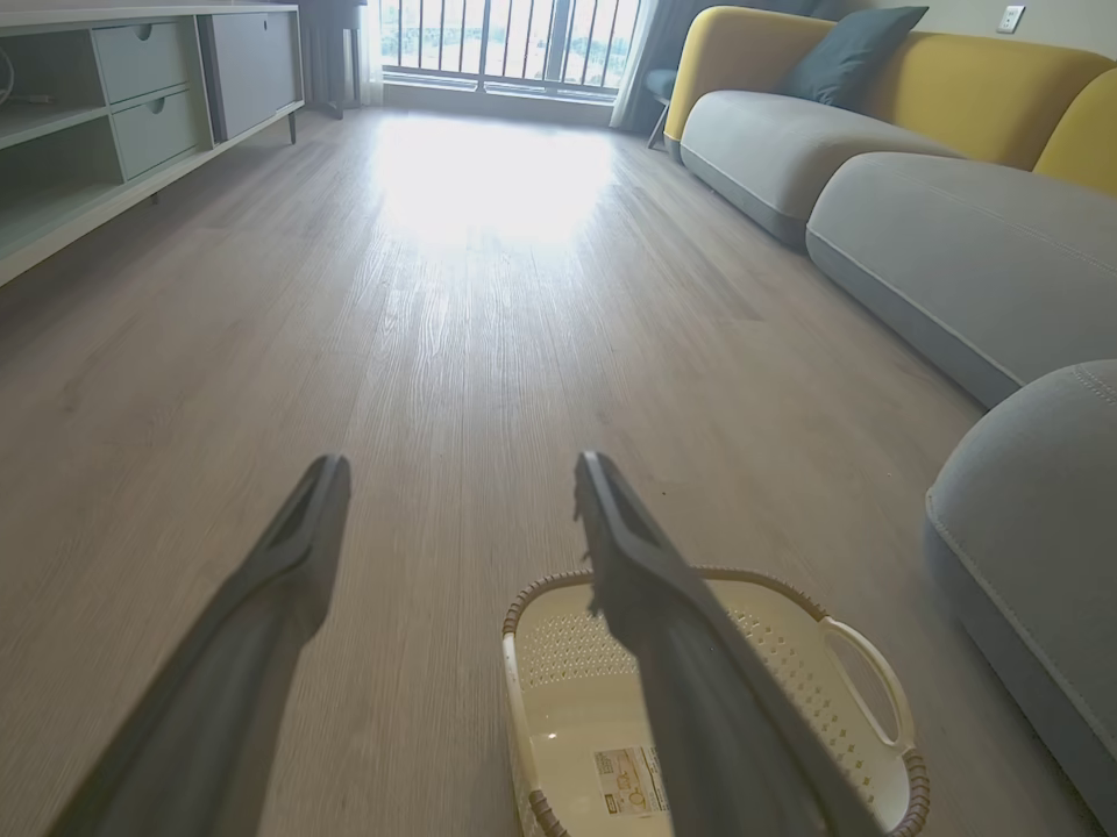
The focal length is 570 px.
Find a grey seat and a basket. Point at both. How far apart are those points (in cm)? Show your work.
Grey seat: pixel (1080, 489), depth ≈ 49.7 cm
Basket: pixel (583, 753), depth ≈ 52.1 cm
Difference across the image ≈ 51.9 cm
Depth difference = 52.1 - 49.7 = 2.4 cm
Distance = √(difference across the image² + depth difference²) = √(51.9² + 2.4²) = 52.0 cm
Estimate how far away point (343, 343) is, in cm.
109.9
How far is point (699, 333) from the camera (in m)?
1.259
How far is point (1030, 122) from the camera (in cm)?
145.8
